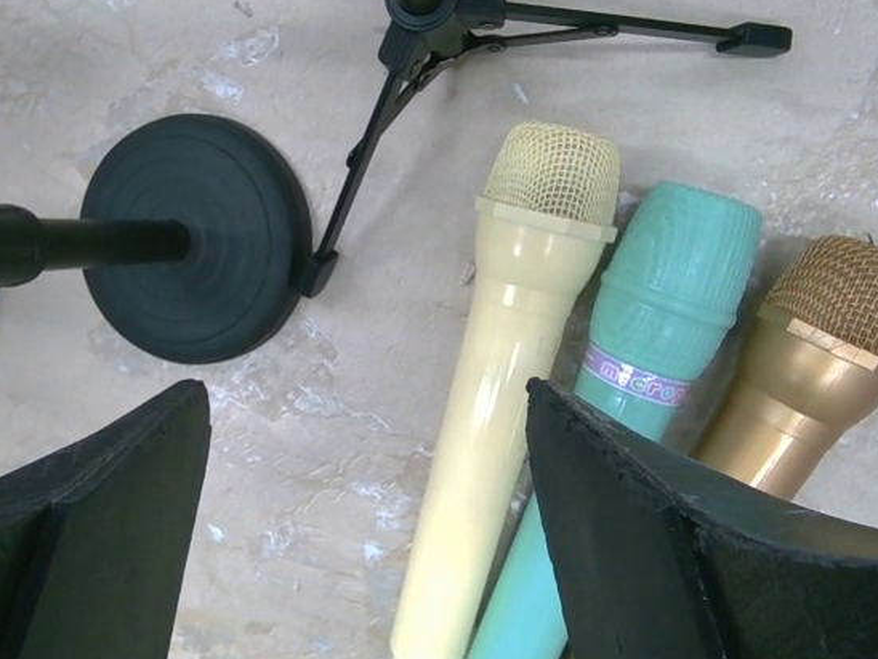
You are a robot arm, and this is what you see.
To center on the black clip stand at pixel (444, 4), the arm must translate right.
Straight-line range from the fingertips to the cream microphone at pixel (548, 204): 12 centimeters.
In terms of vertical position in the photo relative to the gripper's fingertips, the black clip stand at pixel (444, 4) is further up.
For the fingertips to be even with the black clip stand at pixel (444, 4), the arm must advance 12 centimeters.
